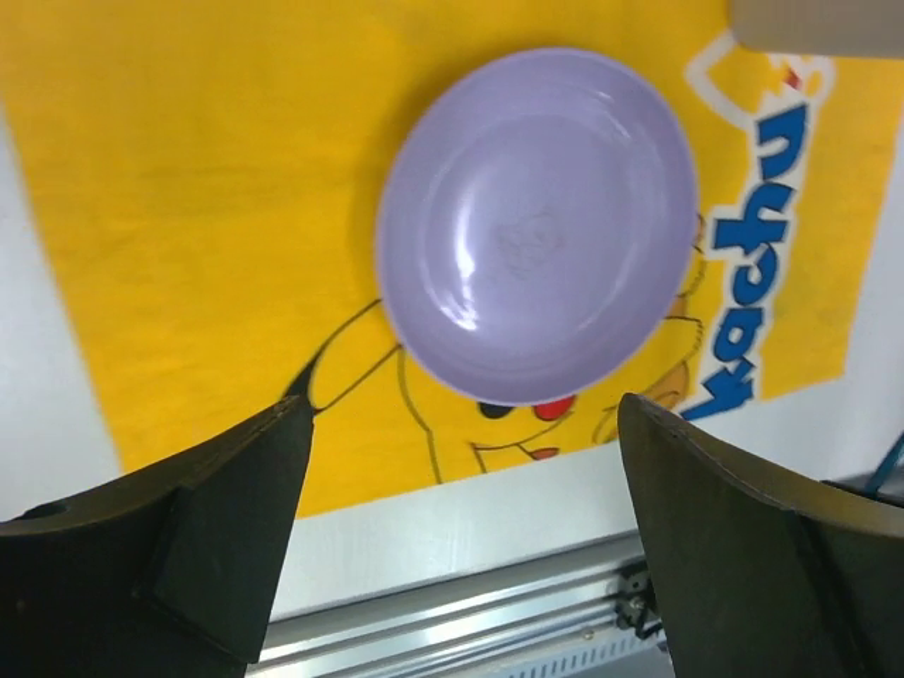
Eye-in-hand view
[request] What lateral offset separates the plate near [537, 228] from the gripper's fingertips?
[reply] 4.4 centimetres right
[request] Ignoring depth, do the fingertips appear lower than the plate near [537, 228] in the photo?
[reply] yes
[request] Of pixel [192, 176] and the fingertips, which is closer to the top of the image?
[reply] pixel [192, 176]
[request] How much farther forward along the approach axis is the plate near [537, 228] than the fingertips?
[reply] 18.1 centimetres
